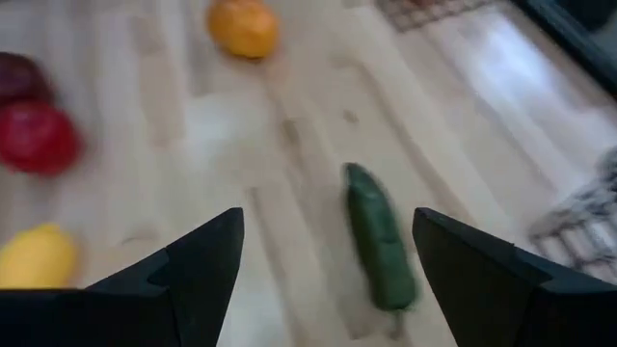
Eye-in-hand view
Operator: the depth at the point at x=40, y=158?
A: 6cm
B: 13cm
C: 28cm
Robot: C
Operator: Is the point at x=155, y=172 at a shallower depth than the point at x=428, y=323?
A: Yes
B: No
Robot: B
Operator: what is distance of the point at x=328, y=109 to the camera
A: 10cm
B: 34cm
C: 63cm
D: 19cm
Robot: B
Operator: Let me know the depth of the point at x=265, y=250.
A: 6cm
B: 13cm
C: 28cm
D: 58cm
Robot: C
